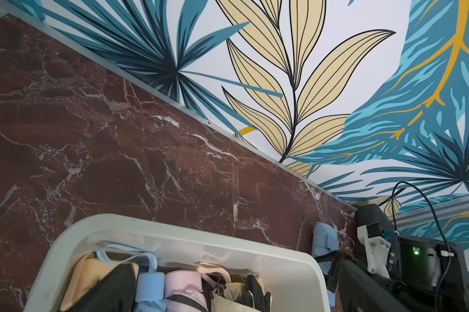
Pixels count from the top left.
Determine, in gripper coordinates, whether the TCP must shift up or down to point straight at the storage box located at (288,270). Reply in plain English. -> For pointing at the storage box located at (288,270), the required vertical shift in the end effector's frame is down.
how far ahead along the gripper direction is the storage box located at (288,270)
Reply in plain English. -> The along-axis distance from the fingertips to the storage box located at (288,270) works out to 124 millimeters.
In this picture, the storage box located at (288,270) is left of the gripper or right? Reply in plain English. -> To reach the storage box located at (288,270), the hand has to go right.
